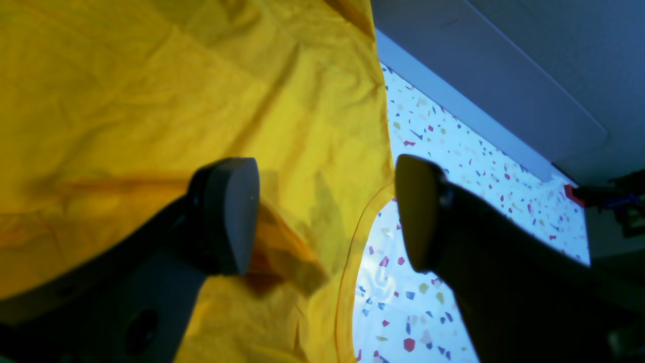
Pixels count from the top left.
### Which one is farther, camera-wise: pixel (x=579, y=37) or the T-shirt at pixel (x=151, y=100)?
Pixel (x=579, y=37)

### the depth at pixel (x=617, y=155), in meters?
0.503 m

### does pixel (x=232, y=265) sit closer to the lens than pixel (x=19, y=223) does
Yes

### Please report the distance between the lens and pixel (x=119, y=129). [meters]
0.227 m

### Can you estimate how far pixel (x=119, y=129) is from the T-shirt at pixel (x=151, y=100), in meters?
0.038 m

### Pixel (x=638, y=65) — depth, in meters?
0.385 m

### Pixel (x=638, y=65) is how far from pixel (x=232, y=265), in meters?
0.596 m

